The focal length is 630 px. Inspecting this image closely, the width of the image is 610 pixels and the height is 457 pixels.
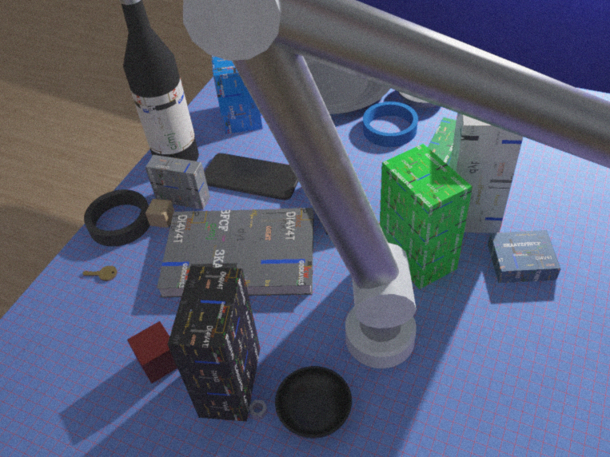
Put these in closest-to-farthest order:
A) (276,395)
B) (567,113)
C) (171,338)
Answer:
1. (567,113)
2. (171,338)
3. (276,395)

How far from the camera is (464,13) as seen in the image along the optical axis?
133.0cm

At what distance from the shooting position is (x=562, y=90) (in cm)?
49.2

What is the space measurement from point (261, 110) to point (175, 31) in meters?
2.165

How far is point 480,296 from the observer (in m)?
0.831

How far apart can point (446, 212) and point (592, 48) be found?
74.5 cm

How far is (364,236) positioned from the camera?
61.5cm

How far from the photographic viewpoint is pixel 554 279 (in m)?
0.838

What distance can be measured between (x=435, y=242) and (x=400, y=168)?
0.337 feet

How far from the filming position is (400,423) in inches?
28.37

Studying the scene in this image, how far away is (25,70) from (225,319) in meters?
2.122

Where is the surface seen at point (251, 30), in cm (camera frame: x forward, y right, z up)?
(43.2, -3.7, 13.6)

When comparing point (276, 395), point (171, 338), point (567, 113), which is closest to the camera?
point (567, 113)

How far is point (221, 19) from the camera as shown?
16.75 inches

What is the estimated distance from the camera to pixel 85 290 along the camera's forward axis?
0.881 meters

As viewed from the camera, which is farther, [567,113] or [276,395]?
[276,395]

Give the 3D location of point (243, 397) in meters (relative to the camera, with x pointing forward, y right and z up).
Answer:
(0.709, -0.070, -0.191)

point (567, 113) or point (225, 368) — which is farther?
point (225, 368)

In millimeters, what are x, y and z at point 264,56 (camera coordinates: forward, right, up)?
(460, -30, 126)

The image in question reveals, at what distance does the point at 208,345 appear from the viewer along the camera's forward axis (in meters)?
0.614

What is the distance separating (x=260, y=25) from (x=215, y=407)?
453 millimetres

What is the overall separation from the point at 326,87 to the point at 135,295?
0.531 meters
